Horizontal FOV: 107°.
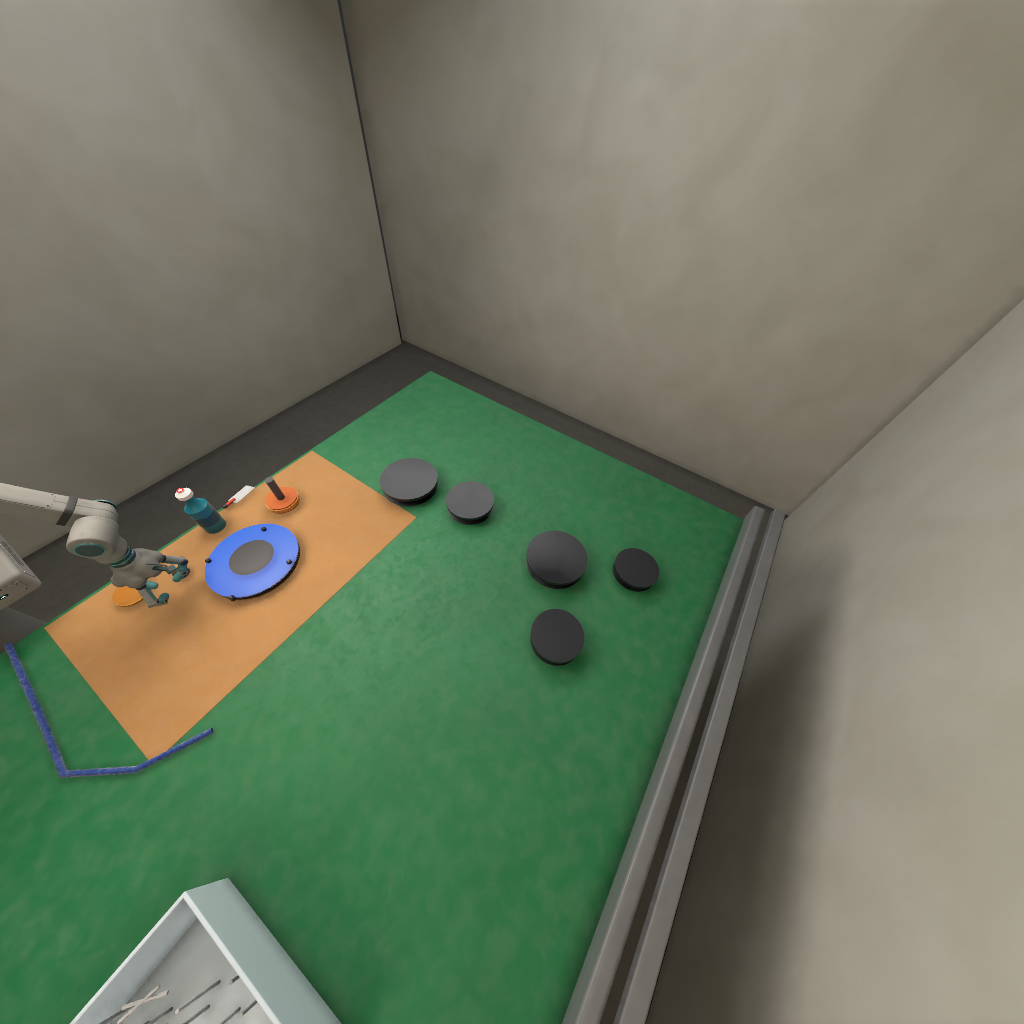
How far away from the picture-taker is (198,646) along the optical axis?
1.11 m

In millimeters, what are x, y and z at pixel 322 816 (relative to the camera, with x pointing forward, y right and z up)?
(894, -452, -726)

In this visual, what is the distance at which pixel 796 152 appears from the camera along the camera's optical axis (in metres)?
1.48

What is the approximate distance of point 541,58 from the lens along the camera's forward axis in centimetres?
171.8

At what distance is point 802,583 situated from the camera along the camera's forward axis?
176.6 cm

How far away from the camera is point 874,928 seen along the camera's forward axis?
0.74m

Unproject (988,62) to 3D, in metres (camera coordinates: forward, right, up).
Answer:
(1.152, 1.463, 1.380)

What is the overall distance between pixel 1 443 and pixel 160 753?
1.93m

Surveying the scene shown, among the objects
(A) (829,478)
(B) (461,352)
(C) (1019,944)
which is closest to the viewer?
(C) (1019,944)

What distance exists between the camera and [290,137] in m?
2.09

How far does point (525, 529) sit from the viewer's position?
1428 mm

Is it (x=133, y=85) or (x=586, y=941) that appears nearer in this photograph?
(x=586, y=941)

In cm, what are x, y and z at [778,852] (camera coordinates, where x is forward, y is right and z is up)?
(105.6, 75.1, -95.9)

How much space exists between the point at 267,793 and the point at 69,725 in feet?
1.88

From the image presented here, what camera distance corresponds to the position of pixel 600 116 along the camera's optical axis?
1.73m

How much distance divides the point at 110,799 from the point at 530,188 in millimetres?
2955

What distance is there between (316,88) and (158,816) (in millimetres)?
3302

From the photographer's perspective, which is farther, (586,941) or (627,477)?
(627,477)

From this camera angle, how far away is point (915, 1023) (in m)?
0.61

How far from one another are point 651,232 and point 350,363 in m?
2.40

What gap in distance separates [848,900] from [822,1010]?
198mm

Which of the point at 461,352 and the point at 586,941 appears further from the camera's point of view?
the point at 461,352

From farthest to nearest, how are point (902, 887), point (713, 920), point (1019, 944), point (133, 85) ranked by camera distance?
point (133, 85)
point (713, 920)
point (902, 887)
point (1019, 944)
